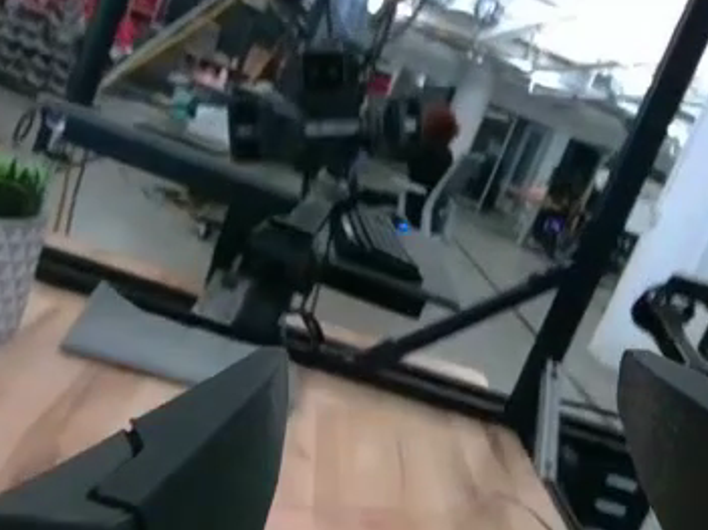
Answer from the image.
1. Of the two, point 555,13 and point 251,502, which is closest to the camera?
point 251,502
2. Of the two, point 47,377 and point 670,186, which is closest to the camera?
point 47,377
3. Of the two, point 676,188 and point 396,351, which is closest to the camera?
point 396,351
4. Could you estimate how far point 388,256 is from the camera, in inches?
45.7
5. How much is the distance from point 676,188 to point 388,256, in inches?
131.8
